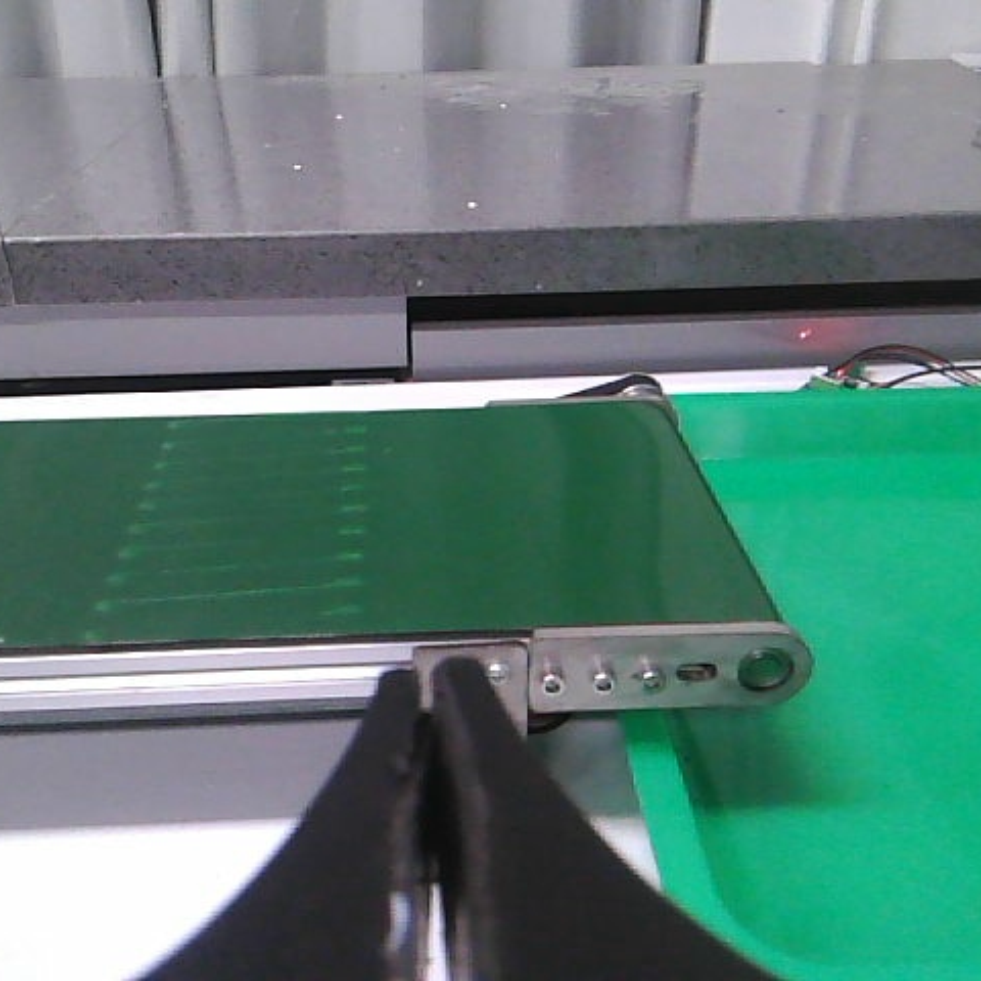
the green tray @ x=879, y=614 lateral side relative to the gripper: Right.
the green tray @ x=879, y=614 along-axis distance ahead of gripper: 10.1 inches.
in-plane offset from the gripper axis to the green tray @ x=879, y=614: 6.9 inches to the right and 4.9 inches down.
